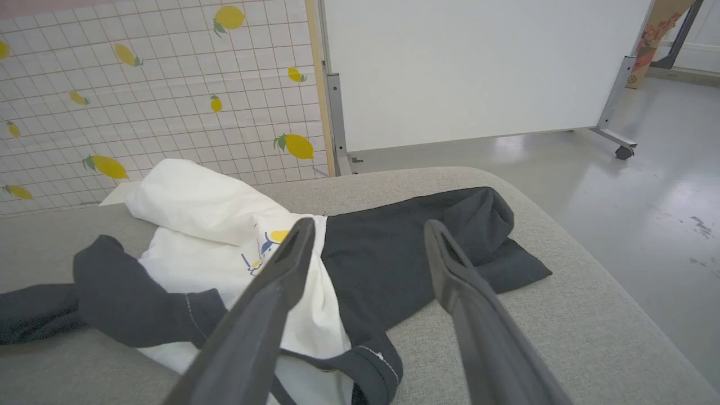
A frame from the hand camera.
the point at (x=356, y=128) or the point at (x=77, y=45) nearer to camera point at (x=77, y=45)
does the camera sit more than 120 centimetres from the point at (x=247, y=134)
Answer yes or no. No
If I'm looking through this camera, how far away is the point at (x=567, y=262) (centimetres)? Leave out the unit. 28.7
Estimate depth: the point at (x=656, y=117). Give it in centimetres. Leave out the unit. 137.9
